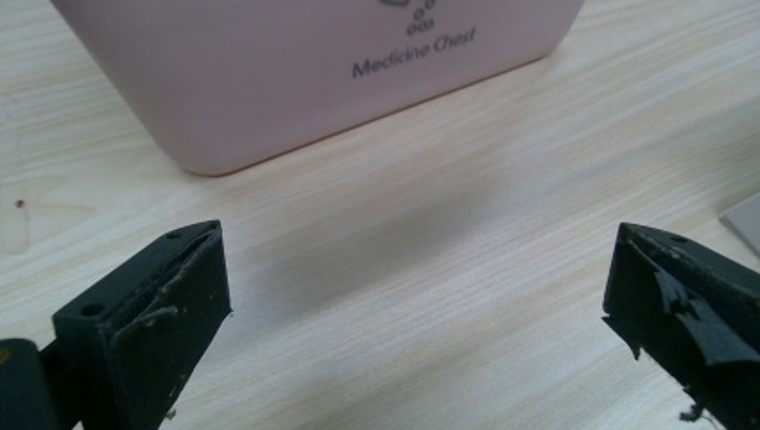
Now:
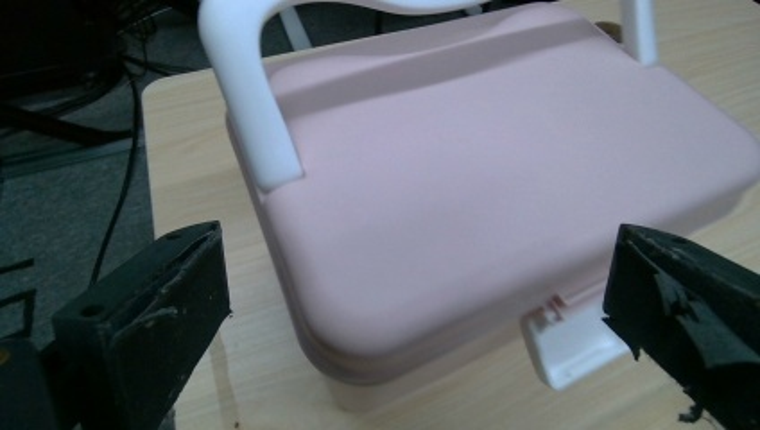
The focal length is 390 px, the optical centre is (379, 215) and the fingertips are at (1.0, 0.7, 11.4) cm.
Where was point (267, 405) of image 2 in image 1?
[74, 180]
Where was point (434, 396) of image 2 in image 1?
[327, 161]
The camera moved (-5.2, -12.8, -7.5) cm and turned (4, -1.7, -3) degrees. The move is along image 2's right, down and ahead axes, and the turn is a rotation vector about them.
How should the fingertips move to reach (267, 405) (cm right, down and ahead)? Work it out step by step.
In image 1: (74, 180)
Lens distortion: small
With the camera's turn undone = (74, 180) rotated by (-4, 1.7, 3) degrees = (95, 193)
Parallax in y = 193 - 405 = -212 px
Pixels from centre = 193 - 215 = -22 px
Depth = (focal length · move down - pixels from centre · move ahead) / parallax = (390 · (-12.8) - (-22) · (-7.5)) / (-212) = (-4992 - 165) / (-212) = -5157 / (-212) = 24.3 cm
Right of the camera ≈ -7.0 cm
Down from the camera ≈ 12.0 cm
From the fingertips = (right, down, depth) - fingertips = (-7.0, 12.0, 24.3) - (1.0, 0.7, 11.4) = (-8.0, 11.3, 12.9) cm
Between the fingers? no
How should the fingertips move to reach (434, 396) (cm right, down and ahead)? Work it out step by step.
In image 1: (327, 161)
Lens distortion: small
With the camera's turn undone = (327, 161) rotated by (-4, 1.7, 3) degrees = (341, 186)
Parallax in y = 186 - 396 = -210 px
Pixels from centre = 186 - 215 = -29 px
Depth = (focal length · move down - pixels from centre · move ahead) / parallax = (390 · (-12.8) - (-29) · (-7.5)) / (-210) = (-4992 - 217.5) / (-210) = -5209.5 / (-210) = 24.8 cm
Right of the camera = (x - centre x) · depth / focal length = (434 - 379) · 24.8 / 390 = 3.5 cm
Down from the camera = (y - centre y) · depth / focal length = (396 - 215) · 24.8 / 390 = 11.5 cm
From the fingertips = (right, down, depth) - fingertips = (3.5, 11.5, 24.8) - (1.0, 0.7, 11.4) = (2.5, 10.8, 13.4) cm
Between the fingers? no
